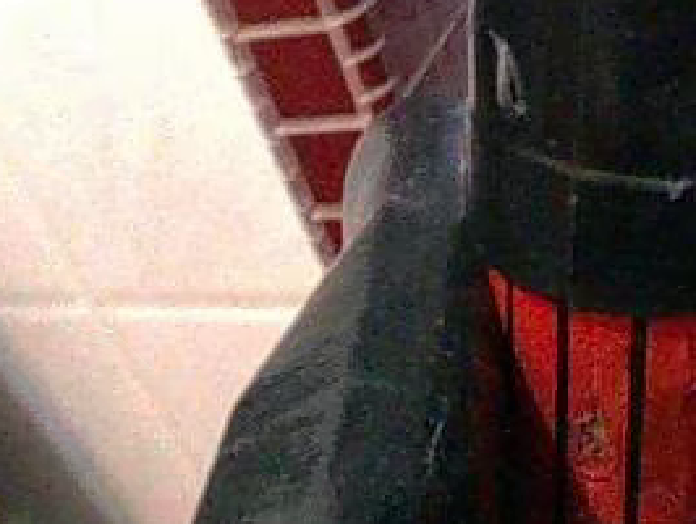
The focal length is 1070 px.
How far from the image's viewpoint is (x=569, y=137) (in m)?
0.06

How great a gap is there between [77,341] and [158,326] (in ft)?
0.24

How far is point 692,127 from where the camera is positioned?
6.0cm

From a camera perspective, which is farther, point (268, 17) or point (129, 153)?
point (129, 153)

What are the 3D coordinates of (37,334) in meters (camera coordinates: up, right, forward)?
(-0.041, -0.184, 0.704)

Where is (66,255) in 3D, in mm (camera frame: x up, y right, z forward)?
(6, -153, 635)

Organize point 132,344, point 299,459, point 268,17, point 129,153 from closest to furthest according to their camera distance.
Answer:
point 299,459 < point 268,17 < point 129,153 < point 132,344

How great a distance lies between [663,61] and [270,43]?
1.323 feet

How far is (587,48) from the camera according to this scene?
0.195ft

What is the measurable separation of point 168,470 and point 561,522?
0.70 metres

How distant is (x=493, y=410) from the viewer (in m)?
0.07

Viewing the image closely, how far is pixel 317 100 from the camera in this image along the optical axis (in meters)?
0.46

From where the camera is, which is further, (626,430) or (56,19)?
(56,19)

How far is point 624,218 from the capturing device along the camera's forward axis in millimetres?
63

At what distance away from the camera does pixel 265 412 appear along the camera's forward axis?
6.7cm

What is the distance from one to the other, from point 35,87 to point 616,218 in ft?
1.70

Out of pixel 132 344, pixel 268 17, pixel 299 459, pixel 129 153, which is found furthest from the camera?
pixel 132 344

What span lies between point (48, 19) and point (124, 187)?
9.8 cm

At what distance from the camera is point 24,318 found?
27.50 inches

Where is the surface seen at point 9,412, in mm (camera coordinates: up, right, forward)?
(-96, -221, 785)

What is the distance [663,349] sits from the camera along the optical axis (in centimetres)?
6.6

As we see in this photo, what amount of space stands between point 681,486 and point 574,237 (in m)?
0.02
